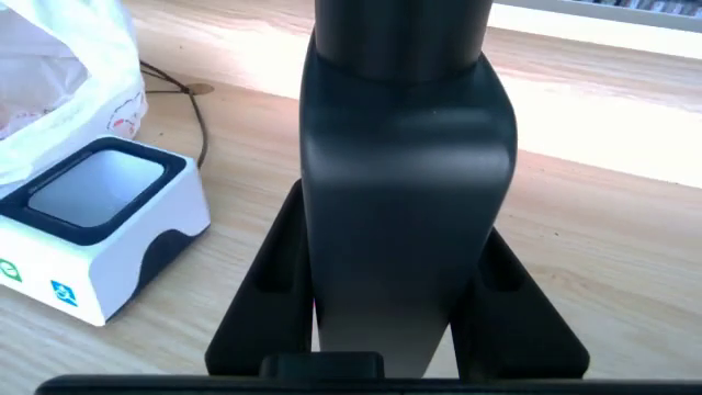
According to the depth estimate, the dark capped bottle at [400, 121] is 2 inches from the camera.
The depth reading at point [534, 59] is 16 inches.
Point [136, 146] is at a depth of 11 inches.
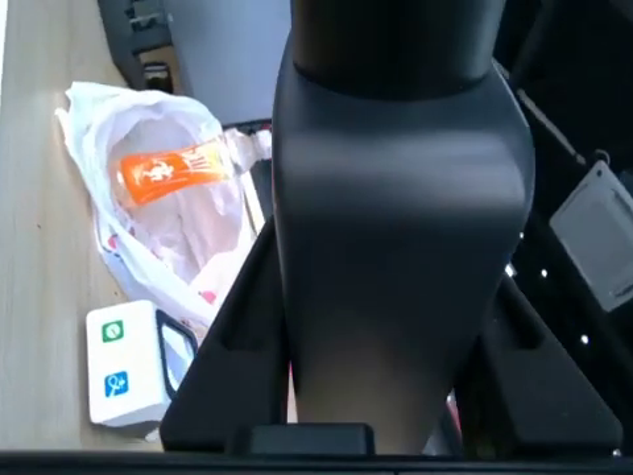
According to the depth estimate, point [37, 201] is 15 inches from the camera.
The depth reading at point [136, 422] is 14 inches.
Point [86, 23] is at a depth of 29 inches.
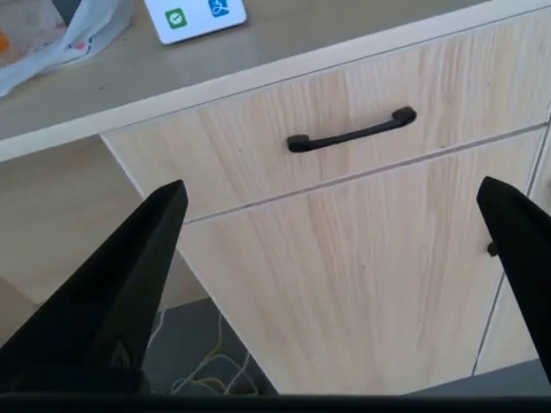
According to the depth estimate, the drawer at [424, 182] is 18 inches from the camera.
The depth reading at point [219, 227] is 18 inches.
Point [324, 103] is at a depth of 14 inches.
